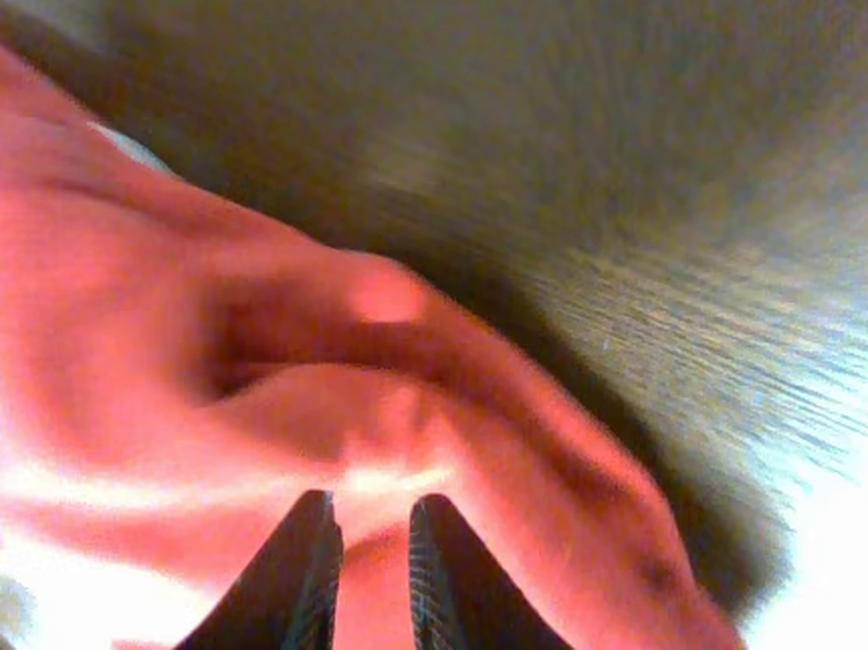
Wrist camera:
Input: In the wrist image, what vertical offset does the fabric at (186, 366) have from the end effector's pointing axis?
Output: 0.6 cm up
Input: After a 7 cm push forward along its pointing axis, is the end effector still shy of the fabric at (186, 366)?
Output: no
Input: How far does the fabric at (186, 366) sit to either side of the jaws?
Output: 3.5 cm left
